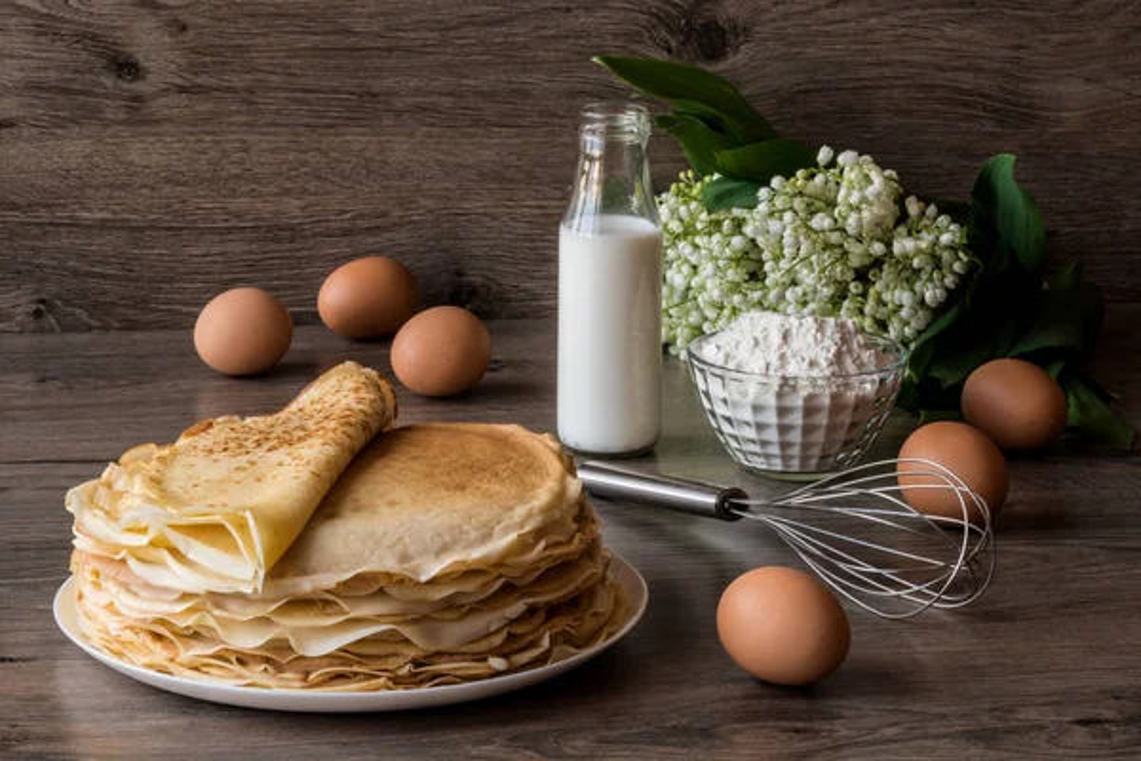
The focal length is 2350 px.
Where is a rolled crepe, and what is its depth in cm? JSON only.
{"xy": [231, 487], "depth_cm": 95.9}
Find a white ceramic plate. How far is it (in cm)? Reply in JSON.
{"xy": [350, 699], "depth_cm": 92.0}
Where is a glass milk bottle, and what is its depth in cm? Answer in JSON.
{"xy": [609, 290], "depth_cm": 126.1}
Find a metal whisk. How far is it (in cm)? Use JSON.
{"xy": [849, 554], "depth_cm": 112.6}
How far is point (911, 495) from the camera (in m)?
1.155
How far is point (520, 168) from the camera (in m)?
1.578
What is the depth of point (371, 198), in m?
1.576
